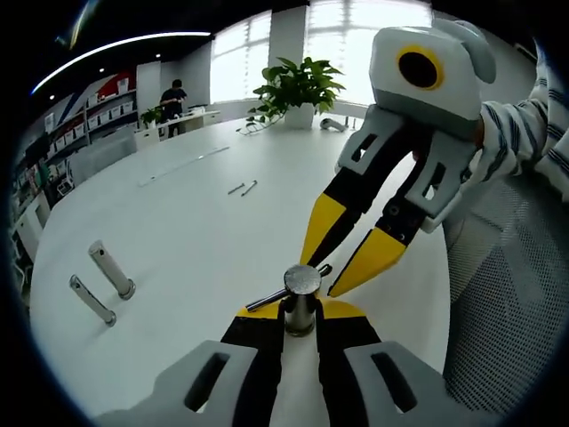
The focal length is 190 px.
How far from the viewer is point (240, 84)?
2679 millimetres

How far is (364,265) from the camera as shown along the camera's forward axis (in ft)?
0.30

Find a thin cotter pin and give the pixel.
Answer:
[268,300]

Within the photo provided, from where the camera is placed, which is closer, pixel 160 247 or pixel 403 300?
pixel 403 300

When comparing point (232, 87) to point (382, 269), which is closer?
point (382, 269)

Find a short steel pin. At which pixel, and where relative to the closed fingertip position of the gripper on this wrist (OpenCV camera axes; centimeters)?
[302, 294], offset (-0.1, -1.8, -2.4)

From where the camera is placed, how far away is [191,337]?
0.361 ft

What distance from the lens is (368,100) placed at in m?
1.89

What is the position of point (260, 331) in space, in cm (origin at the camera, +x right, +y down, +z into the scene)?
(-1.6, 5.0, 7.1)

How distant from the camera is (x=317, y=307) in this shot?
10.0cm

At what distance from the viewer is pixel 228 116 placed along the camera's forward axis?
120.61 inches

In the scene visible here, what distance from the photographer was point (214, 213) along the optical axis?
246mm

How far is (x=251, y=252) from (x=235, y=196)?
0.414 feet

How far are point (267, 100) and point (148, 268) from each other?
2.622 feet

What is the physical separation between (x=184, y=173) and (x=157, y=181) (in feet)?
0.23

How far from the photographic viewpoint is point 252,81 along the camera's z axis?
2547mm

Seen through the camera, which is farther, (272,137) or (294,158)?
(272,137)

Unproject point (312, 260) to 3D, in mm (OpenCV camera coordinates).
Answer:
(9, 25, 108)

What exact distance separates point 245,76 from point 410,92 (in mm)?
3585
